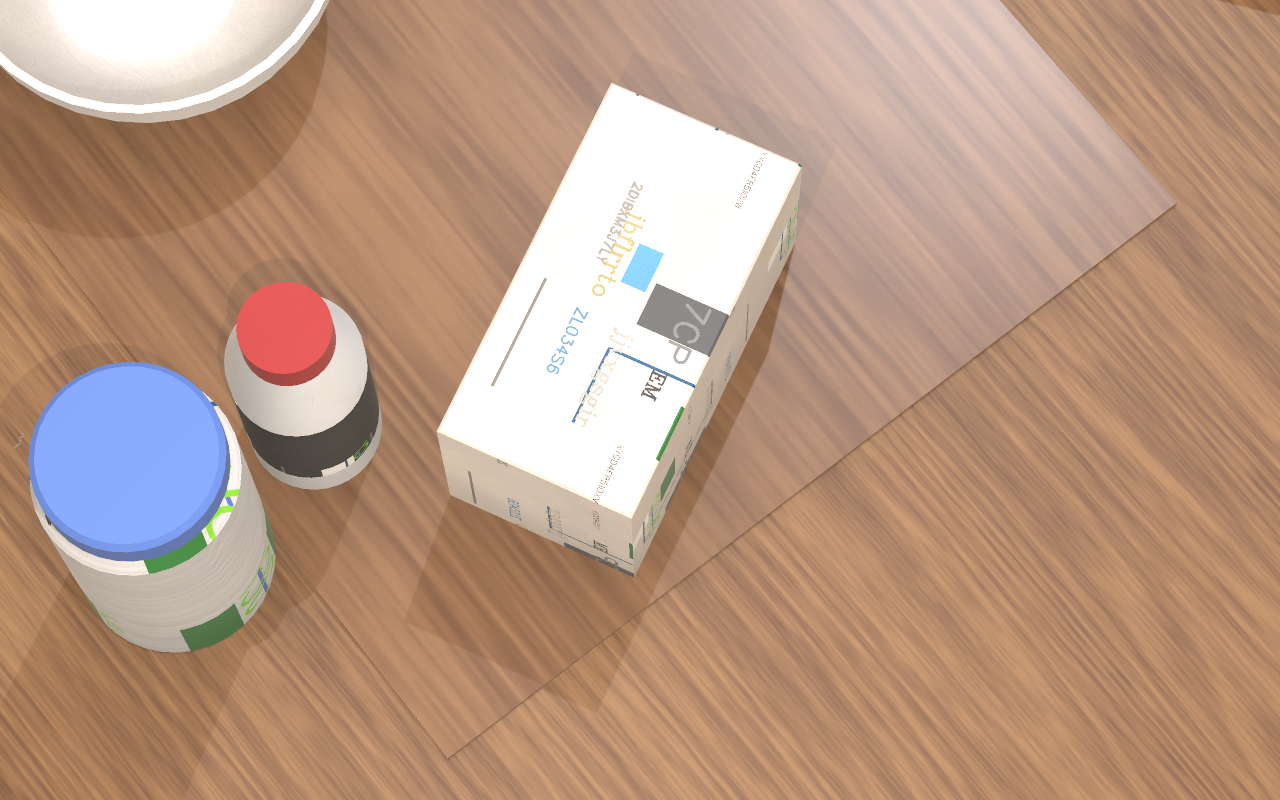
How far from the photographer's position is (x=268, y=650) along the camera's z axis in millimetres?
1266

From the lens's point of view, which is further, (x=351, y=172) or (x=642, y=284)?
(x=351, y=172)

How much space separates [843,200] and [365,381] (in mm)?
190

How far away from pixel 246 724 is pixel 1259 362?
0.361m

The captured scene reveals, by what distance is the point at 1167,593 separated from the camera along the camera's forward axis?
126.9cm

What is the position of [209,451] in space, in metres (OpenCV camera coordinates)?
(-0.130, 0.016, 1.150)

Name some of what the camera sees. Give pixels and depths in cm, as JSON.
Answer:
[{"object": "box", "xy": [621, 329], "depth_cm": 121.4}]

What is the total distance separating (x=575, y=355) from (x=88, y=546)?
170 millimetres

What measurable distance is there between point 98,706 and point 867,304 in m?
0.291

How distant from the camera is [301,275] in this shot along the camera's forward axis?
130.2 centimetres

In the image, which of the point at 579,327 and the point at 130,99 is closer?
the point at 579,327

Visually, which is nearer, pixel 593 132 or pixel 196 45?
pixel 593 132

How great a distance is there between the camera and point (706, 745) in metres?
1.255

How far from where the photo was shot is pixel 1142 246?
1.304 metres

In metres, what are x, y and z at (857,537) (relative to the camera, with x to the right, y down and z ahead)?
(0.073, 0.046, 1.275)

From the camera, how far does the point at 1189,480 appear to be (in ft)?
4.199

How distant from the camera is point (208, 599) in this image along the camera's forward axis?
120.9cm

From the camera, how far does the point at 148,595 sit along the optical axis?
46.60 inches
